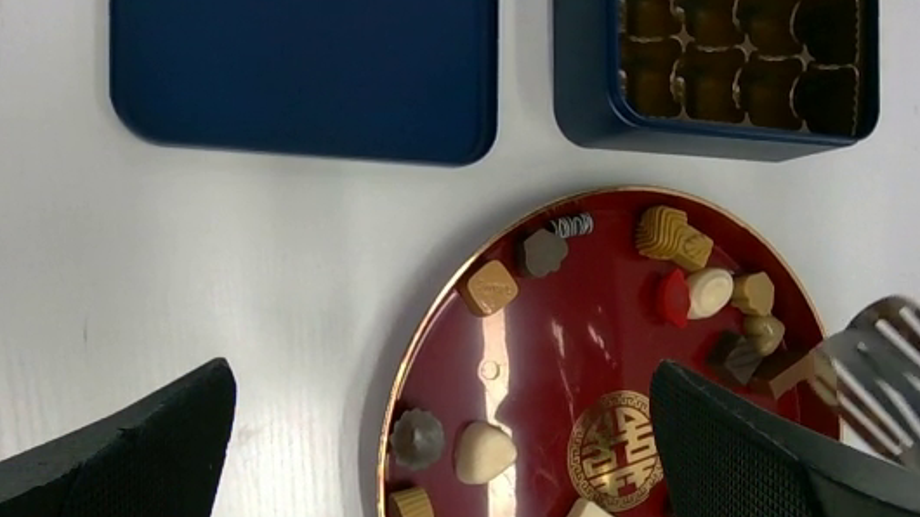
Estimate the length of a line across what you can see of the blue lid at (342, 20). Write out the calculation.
Actual size ≈ 19.1 cm
Opposite edges: (111, 20), (497, 20)
Apparent size = 497 - 111 = 386 px
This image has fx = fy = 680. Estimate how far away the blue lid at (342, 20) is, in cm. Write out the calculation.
Depth = focal length * actual size / apparent size = 680 * 19.1 / 386 = 33.6 cm
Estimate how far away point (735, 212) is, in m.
0.431
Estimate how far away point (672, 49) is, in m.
0.357
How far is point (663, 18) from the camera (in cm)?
35.6
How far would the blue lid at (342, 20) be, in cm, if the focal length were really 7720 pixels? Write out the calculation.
Depth = focal length * actual size / apparent size = 7720 * 19.1 / 386 = 382.0 cm
